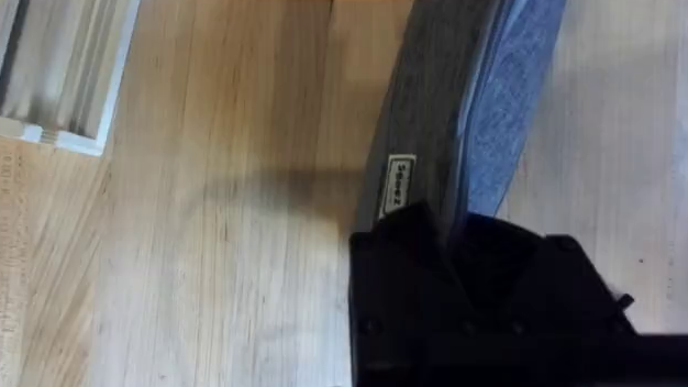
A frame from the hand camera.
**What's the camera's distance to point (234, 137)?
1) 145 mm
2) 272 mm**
2)

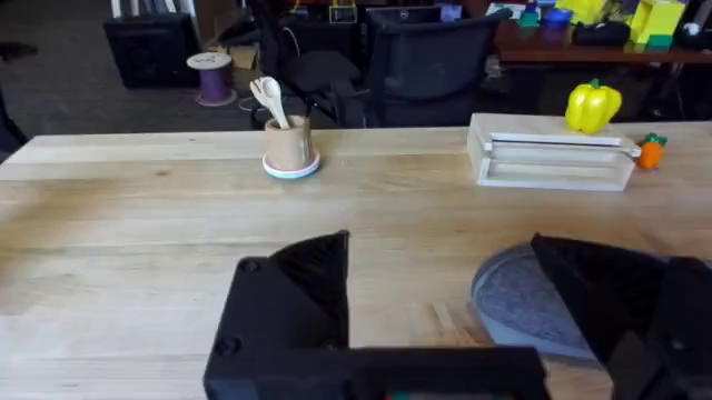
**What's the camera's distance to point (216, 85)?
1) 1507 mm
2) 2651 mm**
2)

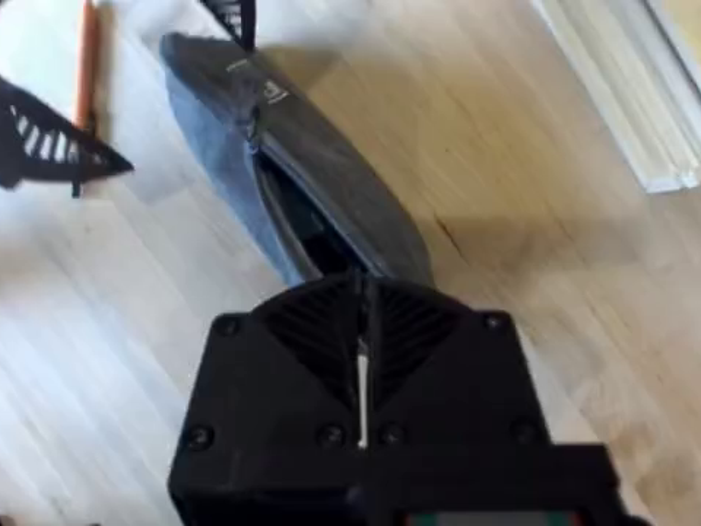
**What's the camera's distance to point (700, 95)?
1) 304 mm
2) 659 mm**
1)

